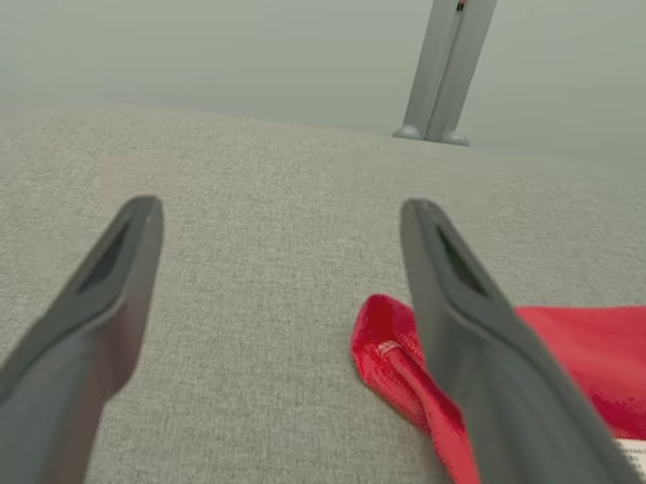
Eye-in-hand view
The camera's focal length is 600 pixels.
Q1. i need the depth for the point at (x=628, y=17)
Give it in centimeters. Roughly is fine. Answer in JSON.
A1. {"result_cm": 77}

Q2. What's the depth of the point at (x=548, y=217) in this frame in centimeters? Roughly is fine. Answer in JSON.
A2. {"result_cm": 40}

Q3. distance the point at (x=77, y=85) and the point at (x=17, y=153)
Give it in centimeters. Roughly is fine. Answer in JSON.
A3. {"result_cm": 44}

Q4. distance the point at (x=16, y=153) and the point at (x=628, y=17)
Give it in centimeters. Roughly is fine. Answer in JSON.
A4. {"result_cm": 75}

